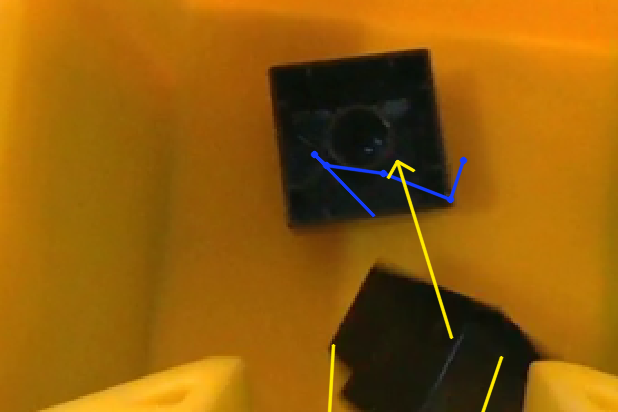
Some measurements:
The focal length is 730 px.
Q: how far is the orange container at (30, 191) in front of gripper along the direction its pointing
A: Approx. 1.0 cm.
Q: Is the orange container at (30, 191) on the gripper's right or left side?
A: Looks like left.
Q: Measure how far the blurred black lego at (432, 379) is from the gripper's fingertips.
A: Close to 3.6 cm.
